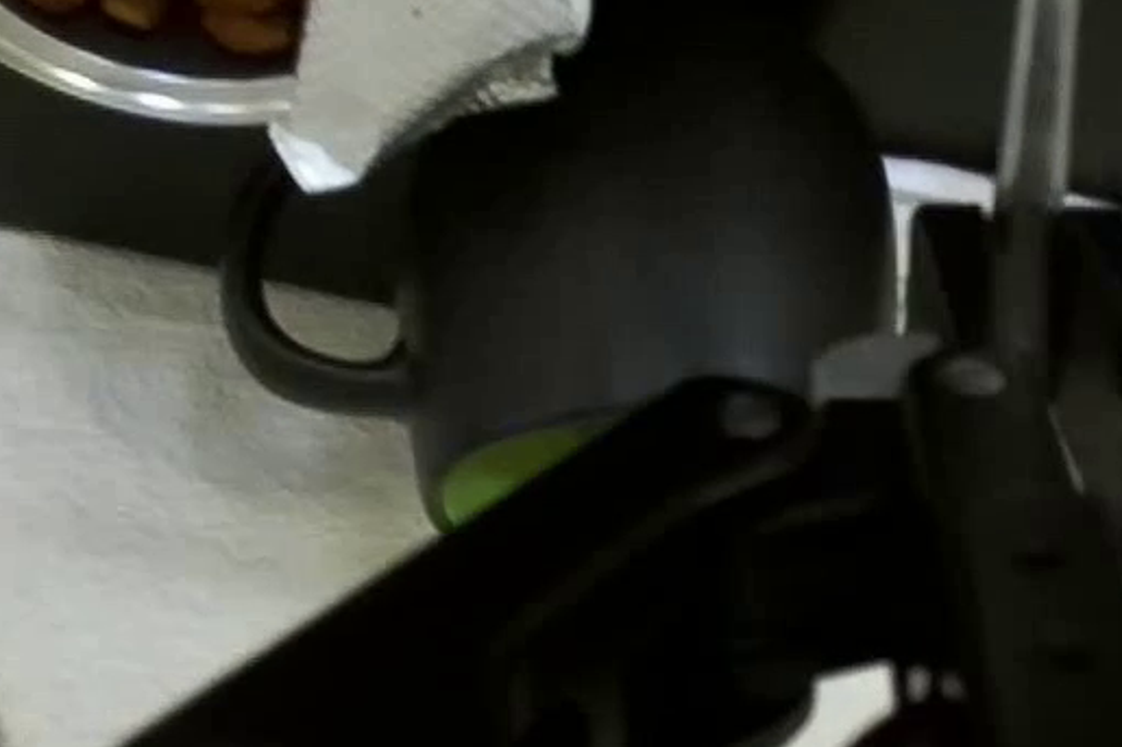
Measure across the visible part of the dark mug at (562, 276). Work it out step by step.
Actual size ≈ 13.2 cm
Opposite edges: (256, 376), (884, 173)
Size in the image = √((884 - 256)² + (376 - 173)²) = 660 px
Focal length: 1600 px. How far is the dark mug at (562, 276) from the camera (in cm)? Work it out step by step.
Depth = focal length × actual size / size in the image = 1600 × 13.2 / 660 = 32.0 cm
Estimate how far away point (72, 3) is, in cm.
27.3
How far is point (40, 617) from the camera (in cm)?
38.7
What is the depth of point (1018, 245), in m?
0.158
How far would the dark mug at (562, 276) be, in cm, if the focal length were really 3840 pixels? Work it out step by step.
Depth = focal length × actual size / size in the image = 3840 × 13.2 / 660 = 76.8 cm
